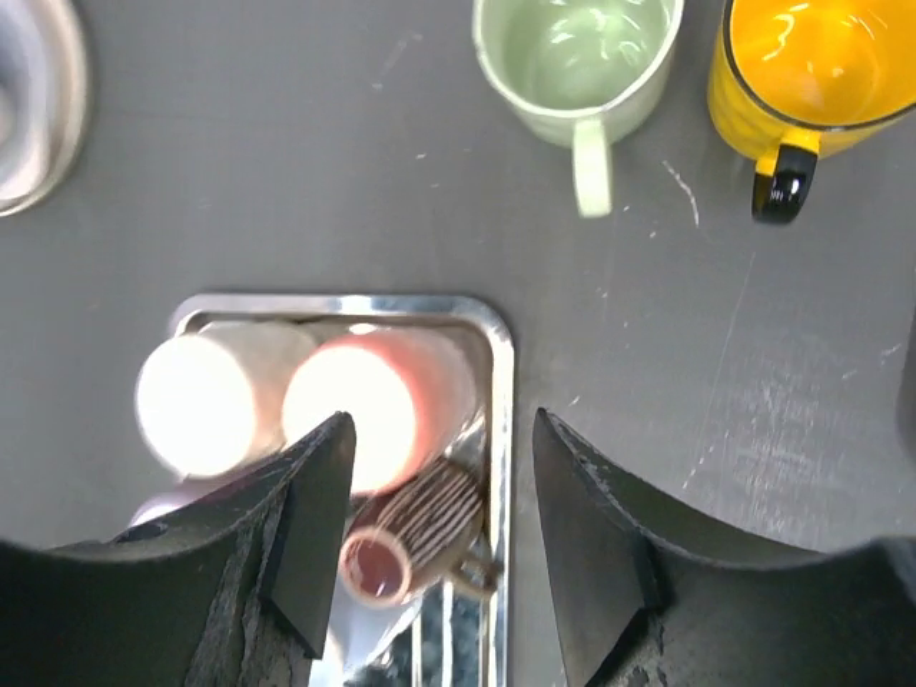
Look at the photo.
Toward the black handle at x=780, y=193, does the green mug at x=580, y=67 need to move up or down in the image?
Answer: Down
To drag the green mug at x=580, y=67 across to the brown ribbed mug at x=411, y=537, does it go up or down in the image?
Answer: Down
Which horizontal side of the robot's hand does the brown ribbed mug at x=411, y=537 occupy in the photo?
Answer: Left
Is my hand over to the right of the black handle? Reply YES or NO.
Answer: NO
